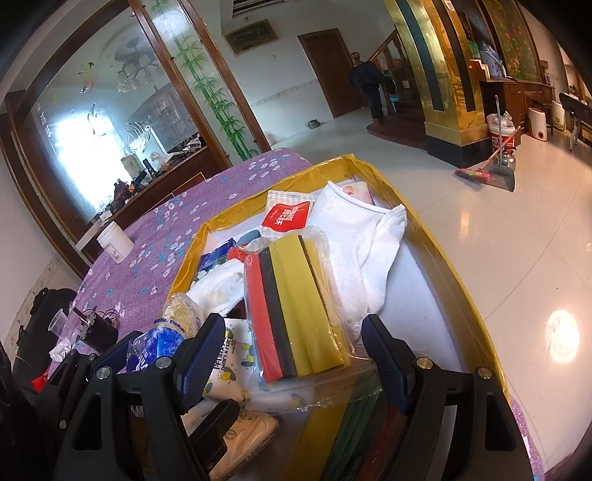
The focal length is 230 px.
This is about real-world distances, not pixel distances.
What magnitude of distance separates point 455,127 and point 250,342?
204.8cm

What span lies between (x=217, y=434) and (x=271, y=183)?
42.1cm

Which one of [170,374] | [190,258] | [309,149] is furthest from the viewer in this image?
[309,149]

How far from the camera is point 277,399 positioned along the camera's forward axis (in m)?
0.102

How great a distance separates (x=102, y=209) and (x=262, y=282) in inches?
70.50

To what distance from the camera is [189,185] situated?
116.0 cm

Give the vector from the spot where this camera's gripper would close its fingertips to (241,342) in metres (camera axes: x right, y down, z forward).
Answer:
(-0.032, 0.017, 0.001)

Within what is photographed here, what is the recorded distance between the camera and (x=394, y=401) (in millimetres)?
65

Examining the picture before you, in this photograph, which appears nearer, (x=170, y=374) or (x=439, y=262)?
(x=170, y=374)

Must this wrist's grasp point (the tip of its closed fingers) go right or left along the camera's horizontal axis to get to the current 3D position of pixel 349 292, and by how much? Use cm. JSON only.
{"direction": "right", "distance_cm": 2.9}

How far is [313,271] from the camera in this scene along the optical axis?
0.119 m

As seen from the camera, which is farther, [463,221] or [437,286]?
[463,221]

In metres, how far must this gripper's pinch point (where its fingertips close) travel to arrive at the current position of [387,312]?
0.065

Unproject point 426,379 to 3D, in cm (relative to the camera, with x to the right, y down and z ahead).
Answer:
(4.7, 4.4, 6.1)

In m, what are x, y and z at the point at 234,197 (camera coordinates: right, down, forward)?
(-0.125, -0.129, 0.478)

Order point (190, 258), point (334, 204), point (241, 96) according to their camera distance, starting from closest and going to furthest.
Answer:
point (334, 204), point (190, 258), point (241, 96)

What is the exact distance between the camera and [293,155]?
0.538m

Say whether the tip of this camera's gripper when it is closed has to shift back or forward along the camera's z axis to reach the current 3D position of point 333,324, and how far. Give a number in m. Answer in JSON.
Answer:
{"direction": "back", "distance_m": 0.029}

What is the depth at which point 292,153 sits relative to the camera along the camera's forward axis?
21.88 inches

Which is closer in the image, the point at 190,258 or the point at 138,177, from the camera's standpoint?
the point at 190,258

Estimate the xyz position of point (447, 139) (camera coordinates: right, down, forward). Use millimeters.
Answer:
(1324, -987, 1401)

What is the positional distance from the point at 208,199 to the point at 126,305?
0.338 meters

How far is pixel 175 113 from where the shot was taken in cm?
102.7

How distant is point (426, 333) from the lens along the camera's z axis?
0.381 feet

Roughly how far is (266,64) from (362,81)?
236.8 centimetres

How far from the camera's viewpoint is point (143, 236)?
1.968 ft

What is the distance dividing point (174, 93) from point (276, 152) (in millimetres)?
1006
